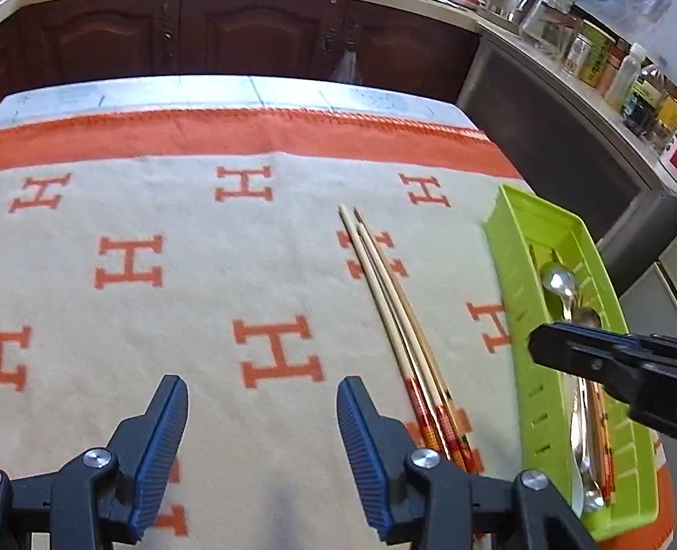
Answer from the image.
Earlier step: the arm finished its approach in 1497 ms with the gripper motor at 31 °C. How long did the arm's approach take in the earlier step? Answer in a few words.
1497 ms

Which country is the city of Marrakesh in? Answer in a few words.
Morocco

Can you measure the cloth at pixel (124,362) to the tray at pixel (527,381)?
10.3 in

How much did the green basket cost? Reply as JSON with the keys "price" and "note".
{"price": null, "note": "The photo doesn't show what the basket cost."}

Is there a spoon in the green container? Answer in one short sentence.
Yes, there is a spoon in it.

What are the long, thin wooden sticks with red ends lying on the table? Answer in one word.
Chopsticks

